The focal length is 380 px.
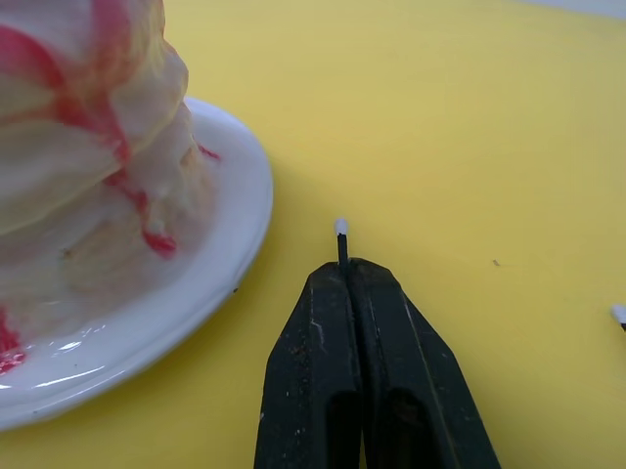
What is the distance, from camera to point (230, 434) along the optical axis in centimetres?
7.9

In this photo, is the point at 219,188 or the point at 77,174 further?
the point at 219,188

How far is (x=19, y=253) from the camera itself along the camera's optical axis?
6.5 centimetres

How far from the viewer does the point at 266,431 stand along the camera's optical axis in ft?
0.182

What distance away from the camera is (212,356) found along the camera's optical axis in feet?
0.302

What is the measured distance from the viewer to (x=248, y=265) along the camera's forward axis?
0.306 ft

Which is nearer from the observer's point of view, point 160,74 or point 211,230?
point 160,74

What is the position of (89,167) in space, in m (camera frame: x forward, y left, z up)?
(0.062, 0.037, 0.011)

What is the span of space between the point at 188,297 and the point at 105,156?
1.41 inches

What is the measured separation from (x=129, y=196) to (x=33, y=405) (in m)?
0.044

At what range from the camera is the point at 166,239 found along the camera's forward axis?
0.088 m

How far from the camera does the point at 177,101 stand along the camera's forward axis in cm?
7.7

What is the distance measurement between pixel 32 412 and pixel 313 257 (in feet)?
0.231

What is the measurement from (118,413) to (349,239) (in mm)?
72

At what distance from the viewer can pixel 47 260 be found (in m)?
0.069

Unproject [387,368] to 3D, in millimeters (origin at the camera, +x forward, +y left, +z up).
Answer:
(60, -12, -21)

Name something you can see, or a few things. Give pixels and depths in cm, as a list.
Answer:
- match (341, 241): 10.7 cm

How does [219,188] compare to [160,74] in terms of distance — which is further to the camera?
[219,188]
